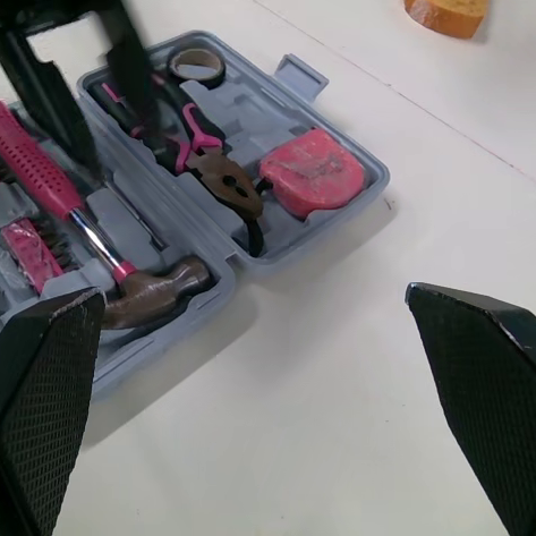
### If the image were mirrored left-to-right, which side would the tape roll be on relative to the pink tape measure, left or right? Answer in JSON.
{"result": "right"}

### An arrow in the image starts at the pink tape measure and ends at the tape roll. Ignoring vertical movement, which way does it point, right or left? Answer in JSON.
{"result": "left"}

